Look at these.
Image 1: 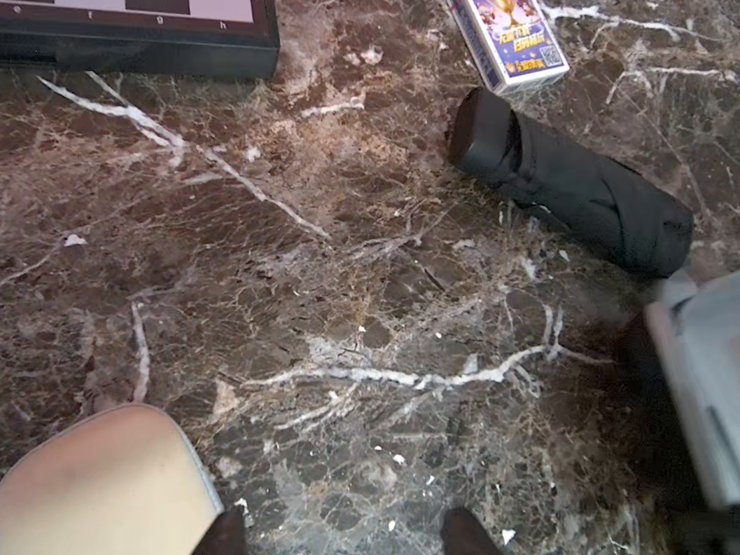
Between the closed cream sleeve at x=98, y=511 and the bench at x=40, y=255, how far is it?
roughly 11.9 cm
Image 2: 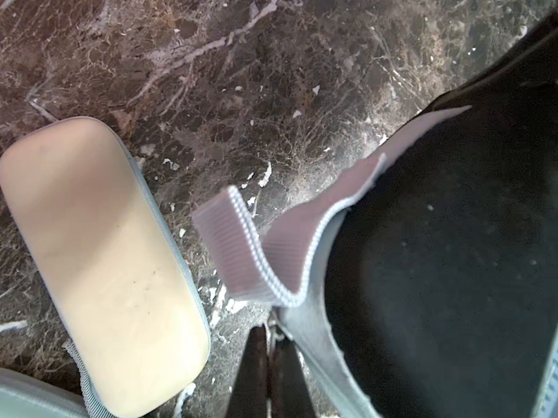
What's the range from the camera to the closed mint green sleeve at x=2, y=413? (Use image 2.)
About 17.3 cm from the camera.
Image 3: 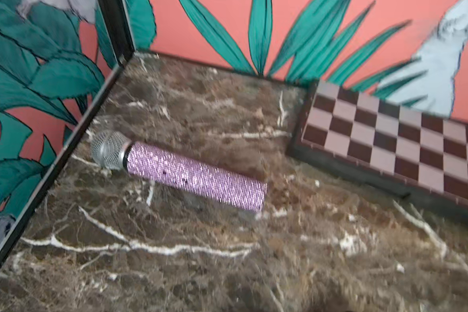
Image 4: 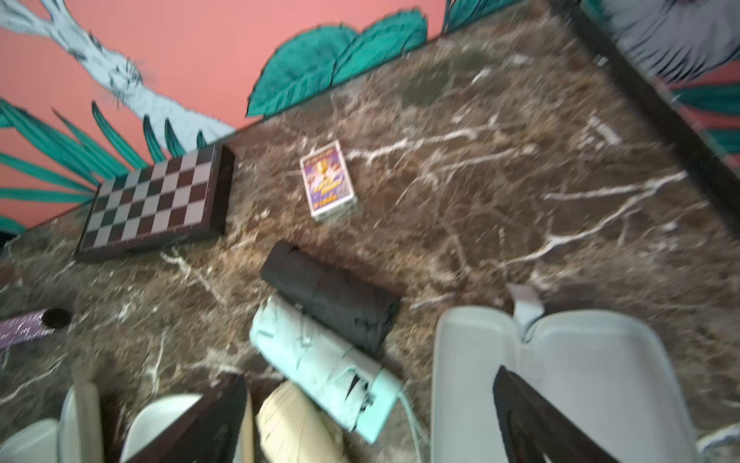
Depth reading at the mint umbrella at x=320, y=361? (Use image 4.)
About 24.5 cm.
